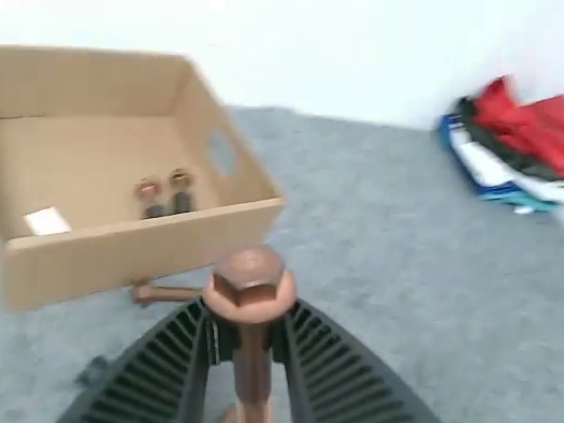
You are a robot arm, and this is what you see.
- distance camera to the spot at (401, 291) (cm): 45.9
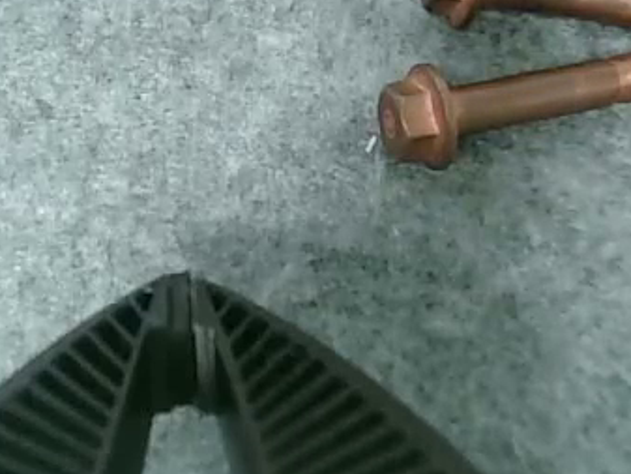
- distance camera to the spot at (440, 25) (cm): 18.0
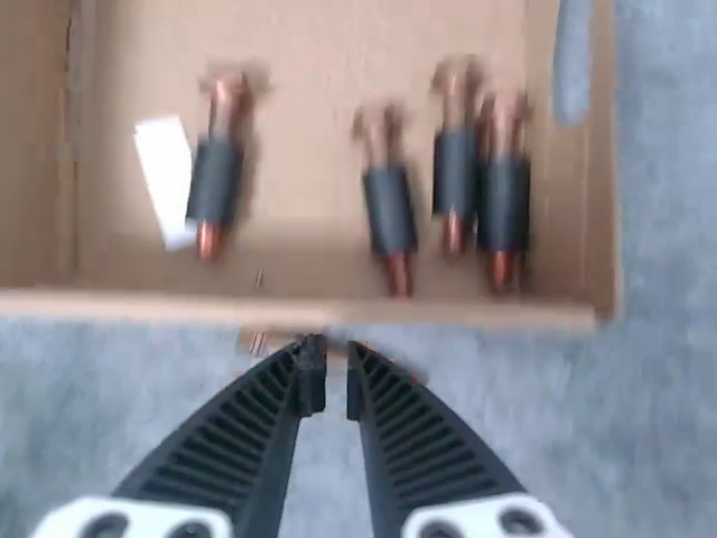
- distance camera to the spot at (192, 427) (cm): 9.4
